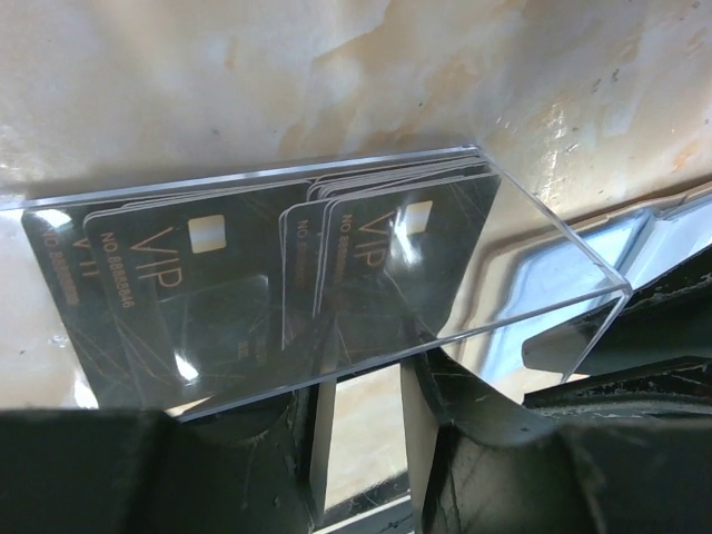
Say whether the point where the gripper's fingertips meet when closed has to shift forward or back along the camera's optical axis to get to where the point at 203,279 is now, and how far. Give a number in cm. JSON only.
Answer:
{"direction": "back", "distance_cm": 2.0}

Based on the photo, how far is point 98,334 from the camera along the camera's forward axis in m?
0.13

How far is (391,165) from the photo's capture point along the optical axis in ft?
0.44

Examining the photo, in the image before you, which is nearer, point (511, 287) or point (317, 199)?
point (317, 199)

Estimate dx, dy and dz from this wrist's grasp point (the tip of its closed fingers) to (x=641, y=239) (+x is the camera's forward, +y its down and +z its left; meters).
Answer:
(0.066, -0.032, -0.127)

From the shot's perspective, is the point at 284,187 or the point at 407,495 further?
the point at 407,495

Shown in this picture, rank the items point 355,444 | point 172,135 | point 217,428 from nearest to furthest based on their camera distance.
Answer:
point 217,428
point 172,135
point 355,444

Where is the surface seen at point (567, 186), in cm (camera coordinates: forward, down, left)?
(17.8, -3.0, -8.0)

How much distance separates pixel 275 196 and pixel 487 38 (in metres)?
0.07

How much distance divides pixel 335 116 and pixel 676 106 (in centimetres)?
13.3

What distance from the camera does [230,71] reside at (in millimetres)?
103

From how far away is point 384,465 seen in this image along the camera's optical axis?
0.32 meters

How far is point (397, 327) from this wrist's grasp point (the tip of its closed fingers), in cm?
2.1

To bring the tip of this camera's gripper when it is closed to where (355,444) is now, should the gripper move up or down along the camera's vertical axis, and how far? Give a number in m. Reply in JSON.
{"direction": "down", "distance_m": 0.081}

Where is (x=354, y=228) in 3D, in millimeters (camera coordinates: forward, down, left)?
(135, -11, 0)

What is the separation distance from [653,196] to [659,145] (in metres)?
0.03

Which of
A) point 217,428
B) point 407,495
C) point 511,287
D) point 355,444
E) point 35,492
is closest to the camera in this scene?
point 35,492

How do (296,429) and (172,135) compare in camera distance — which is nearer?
(296,429)

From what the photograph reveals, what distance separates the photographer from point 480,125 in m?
0.14

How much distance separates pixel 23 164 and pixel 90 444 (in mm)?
90

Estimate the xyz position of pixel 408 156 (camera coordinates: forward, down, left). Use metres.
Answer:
(0.137, -0.032, -0.015)

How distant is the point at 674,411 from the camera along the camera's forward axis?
4.04 inches

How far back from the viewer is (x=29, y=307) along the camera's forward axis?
0.408ft

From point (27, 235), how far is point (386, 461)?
0.26m

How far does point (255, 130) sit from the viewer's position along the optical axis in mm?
115

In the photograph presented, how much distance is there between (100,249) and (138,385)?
53 mm

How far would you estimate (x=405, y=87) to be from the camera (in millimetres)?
122
